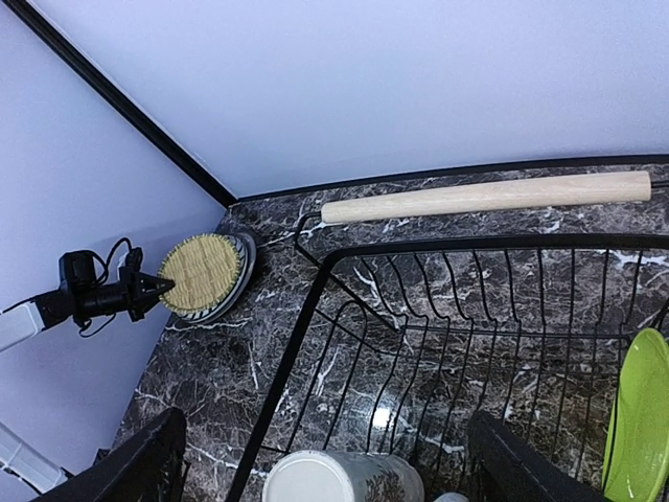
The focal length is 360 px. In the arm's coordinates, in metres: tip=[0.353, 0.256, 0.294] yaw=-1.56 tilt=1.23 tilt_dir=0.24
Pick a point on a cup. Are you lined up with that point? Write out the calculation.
Cup: at (305, 476)
Spot straight below the gripper: (486, 472)
Error right in the picture ≈ -0.094 m
Error up in the picture ≈ 0.002 m
Picture right, in the arm's axes = (cos(yaw), sin(yaw)) = (cos(-1.56), sin(-1.56)) = (0.011, -1.000)
Picture up, in the arm's axes = (-sin(yaw), cos(yaw)) = (1.000, 0.011)
Move = error right × picture right + error up × picture up = -0.094 × (0.011, -1.000) + 0.002 × (1.000, 0.011) = (0.001, 0.094) m
Target = tip + move = (0.353, 0.256) + (0.001, 0.094) = (0.354, 0.350) m
Distance to move = √(0.001² + 0.094²) = 0.094 m
Lined up (within 0.02 m)? 0.094 ≥ 0.02, so no
